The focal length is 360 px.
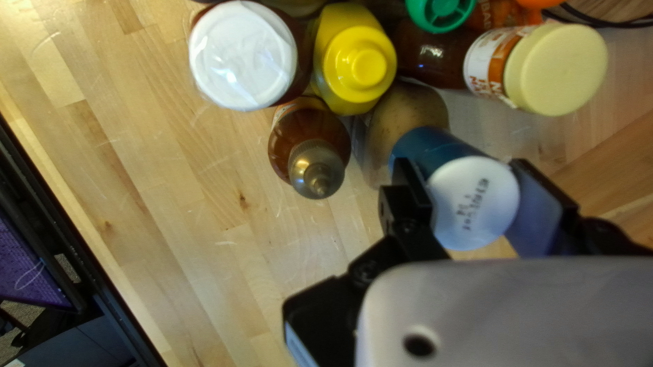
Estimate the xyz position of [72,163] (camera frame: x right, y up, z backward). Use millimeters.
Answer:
(-227, 13, -329)

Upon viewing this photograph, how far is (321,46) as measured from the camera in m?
0.201

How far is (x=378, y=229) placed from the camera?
15.16 inches

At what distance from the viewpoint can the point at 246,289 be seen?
0.395 metres

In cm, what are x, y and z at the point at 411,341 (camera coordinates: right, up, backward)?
(1.9, -3.3, -7.3)

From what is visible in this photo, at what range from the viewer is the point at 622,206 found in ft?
1.007

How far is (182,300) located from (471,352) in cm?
38.4

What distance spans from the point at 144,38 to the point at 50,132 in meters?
0.122

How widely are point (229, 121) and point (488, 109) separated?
25.0cm

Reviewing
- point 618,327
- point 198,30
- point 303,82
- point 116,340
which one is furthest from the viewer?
point 116,340

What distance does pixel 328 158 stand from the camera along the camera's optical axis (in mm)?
192

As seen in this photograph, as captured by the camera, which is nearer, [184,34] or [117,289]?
[184,34]

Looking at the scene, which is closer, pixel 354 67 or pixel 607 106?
pixel 354 67

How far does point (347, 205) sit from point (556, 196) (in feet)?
0.819

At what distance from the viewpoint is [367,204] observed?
0.373 m

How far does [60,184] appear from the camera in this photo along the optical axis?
1.098 feet

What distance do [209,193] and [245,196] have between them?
35 mm

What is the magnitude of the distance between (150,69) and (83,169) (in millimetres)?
116

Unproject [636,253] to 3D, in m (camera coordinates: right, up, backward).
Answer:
(0.091, -0.022, -0.102)

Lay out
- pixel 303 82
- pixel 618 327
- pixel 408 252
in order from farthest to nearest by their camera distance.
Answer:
pixel 303 82, pixel 408 252, pixel 618 327

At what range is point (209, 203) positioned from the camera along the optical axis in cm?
35.6

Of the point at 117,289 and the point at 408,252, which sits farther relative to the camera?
the point at 117,289

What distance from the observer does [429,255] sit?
4.28 inches
